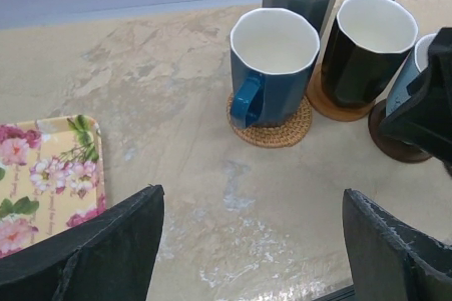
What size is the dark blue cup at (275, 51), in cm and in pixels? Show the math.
True size ≈ 12.0 cm
Edges: (275, 8), (275, 125)
Size in pixels = 125 − 8 = 117 px
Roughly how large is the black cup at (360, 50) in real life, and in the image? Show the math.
True size ≈ 12.1 cm
Edges: (329, 96), (394, 1)
Size in pixels = √((394 − 329)² + (96 − 1)²) = 115 px
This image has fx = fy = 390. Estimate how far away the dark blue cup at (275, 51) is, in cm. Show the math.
Depth = focal length × true size ÷ size in pixels = 390 × 12.0 ÷ 117 = 40.0 cm
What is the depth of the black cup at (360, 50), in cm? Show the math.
Depth = focal length × true size ÷ size in pixels = 390 × 12.1 ÷ 115 = 41.0 cm
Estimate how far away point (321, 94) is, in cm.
47.3
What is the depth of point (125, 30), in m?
0.501
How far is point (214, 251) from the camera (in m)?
0.373
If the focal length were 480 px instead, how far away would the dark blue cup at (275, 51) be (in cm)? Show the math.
Depth = focal length × true size ÷ size in pixels = 480 × 12.0 ÷ 117 = 49.2 cm
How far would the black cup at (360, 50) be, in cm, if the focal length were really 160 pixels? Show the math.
Depth = focal length × true size ÷ size in pixels = 160 × 12.1 ÷ 115 = 16.8 cm
